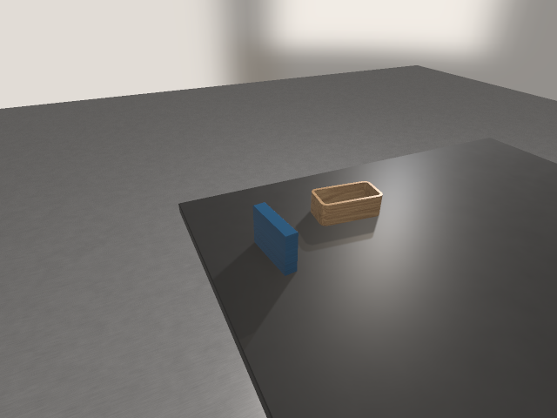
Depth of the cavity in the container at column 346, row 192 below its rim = 5.1 cm
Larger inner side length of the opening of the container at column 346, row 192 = 14.9 cm
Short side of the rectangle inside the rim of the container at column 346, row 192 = 6.9 cm
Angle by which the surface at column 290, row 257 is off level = 90 degrees
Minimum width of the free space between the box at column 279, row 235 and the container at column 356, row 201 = 14.1 cm
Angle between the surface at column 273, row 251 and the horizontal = 90 degrees
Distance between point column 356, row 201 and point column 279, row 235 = 25.9 cm
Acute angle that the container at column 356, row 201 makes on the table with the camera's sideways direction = 18 degrees
